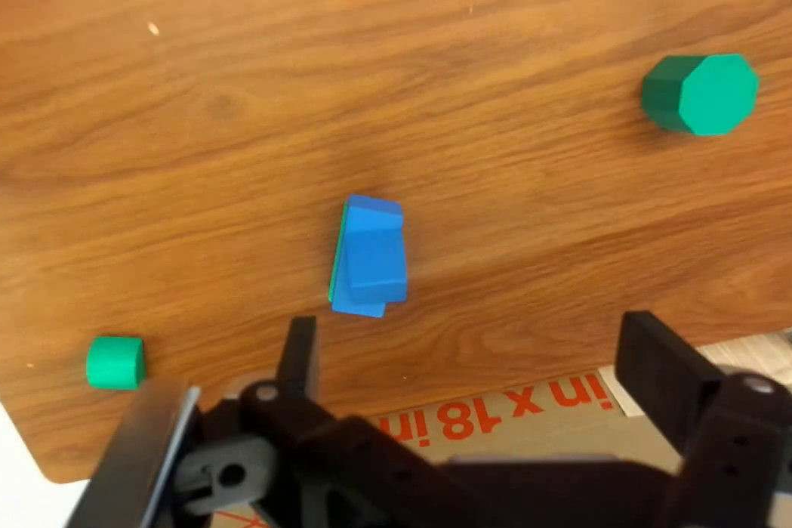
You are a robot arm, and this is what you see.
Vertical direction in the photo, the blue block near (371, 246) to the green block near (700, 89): up.
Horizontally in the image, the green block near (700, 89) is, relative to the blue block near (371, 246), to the right.
